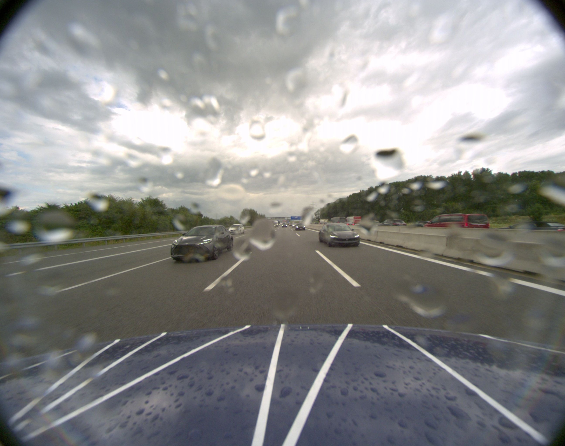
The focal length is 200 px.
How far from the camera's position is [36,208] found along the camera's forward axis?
28370 millimetres

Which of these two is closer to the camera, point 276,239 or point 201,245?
point 201,245

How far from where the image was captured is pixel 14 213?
2691cm

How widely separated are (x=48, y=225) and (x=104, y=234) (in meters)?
5.60

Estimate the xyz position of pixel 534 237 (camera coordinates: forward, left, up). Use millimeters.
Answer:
(8693, -10989, -545)

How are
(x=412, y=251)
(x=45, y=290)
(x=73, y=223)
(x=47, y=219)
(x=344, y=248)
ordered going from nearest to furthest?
(x=45, y=290), (x=412, y=251), (x=344, y=248), (x=47, y=219), (x=73, y=223)

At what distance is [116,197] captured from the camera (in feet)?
114

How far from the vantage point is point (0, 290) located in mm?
5627

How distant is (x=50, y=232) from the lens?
23992 millimetres

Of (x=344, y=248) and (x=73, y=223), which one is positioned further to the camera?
(x=73, y=223)

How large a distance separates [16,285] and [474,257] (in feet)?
48.3

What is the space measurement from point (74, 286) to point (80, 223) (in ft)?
106

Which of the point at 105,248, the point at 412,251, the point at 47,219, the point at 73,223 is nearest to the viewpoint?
the point at 412,251

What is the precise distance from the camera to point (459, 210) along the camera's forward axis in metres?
60.6

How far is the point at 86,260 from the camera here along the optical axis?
10.3 m

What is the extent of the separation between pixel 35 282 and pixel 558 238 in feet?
62.4

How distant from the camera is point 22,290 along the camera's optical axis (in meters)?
5.57

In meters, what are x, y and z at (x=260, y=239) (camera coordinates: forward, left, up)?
(20.71, 2.40, -1.44)

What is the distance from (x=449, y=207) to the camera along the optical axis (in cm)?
6171

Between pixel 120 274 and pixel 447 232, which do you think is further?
pixel 447 232

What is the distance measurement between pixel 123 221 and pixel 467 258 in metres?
41.0

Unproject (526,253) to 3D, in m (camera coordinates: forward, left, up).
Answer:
(5.30, -6.50, -0.77)

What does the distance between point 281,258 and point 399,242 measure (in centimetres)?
703
